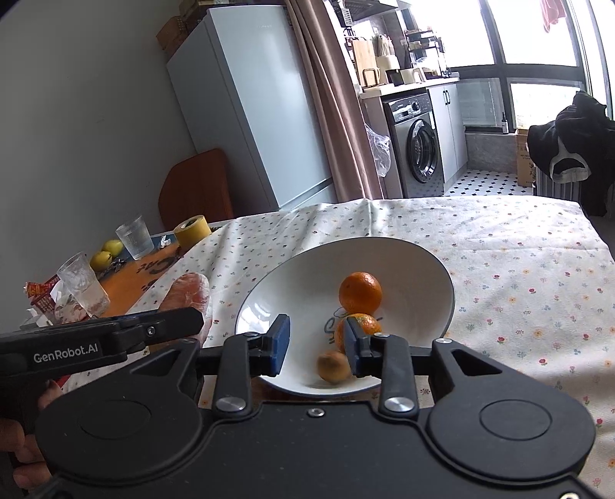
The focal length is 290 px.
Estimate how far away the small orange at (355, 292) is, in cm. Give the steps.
Actual size ≈ 4.1 cm
Edges: (338, 292), (382, 294)
Size in the image = √((382 - 338)² + (294 - 292)²) = 44 px
Distance from the camera = focal length × actual size / size in the image = 290 × 4.1 / 44 = 27.0 cm
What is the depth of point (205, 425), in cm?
5.0
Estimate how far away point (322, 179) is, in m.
1.24
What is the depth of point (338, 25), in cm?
103.5
